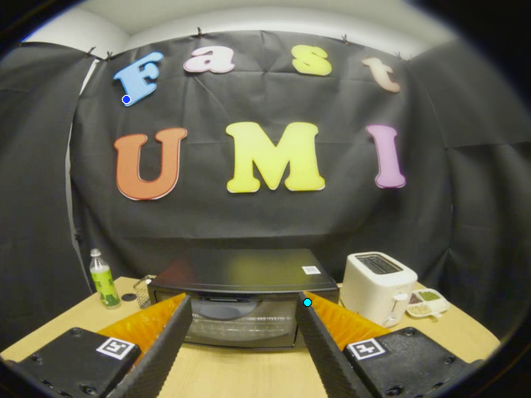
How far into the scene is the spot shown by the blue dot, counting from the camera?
70.8 cm
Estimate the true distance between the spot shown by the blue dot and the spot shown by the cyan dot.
106.3 cm
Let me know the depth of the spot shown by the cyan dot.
12.1 cm
